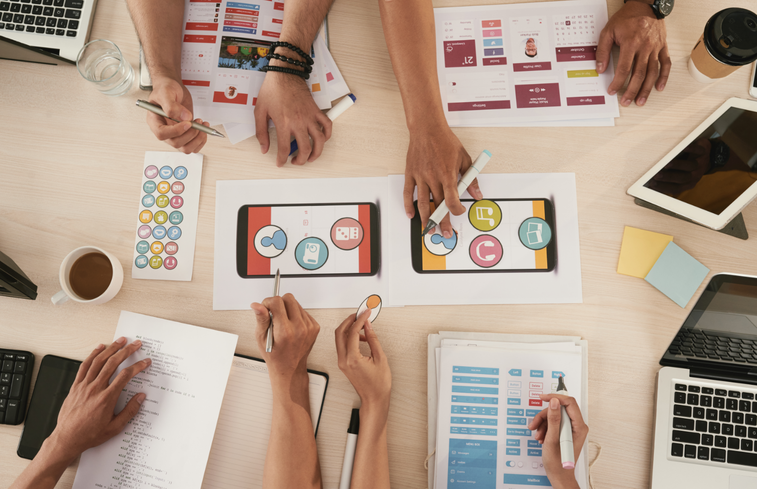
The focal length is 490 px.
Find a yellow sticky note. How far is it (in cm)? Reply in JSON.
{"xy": [640, 251], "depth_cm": 74.6}
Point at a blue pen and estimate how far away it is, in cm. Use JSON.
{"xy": [331, 115], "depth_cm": 80.0}
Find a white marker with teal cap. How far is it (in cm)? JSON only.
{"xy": [459, 189], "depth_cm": 74.2}
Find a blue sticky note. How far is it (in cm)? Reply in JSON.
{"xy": [677, 274], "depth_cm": 73.5}
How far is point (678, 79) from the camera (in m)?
0.79
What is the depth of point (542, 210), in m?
0.76
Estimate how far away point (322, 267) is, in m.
0.76
